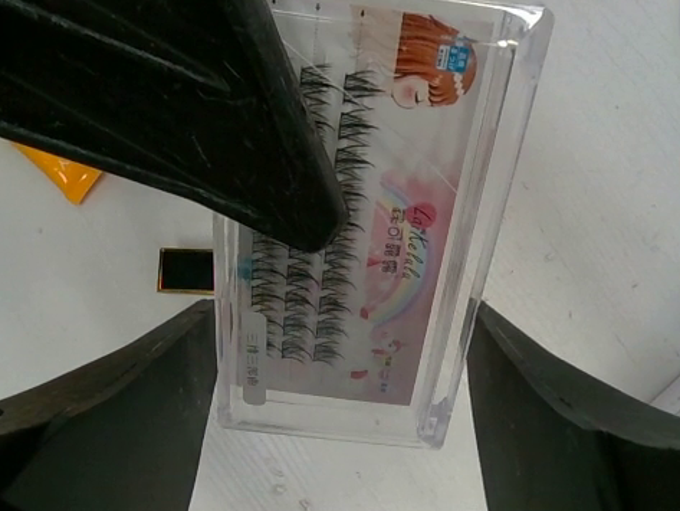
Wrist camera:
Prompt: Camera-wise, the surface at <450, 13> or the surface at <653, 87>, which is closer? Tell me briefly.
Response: The closer one is the surface at <450, 13>.

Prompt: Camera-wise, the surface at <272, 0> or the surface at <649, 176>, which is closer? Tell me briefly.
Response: The closer one is the surface at <272, 0>.

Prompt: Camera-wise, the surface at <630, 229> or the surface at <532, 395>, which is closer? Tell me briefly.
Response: The closer one is the surface at <532, 395>.

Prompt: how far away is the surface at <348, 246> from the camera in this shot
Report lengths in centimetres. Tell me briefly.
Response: Somewhere near 12.8 cm.

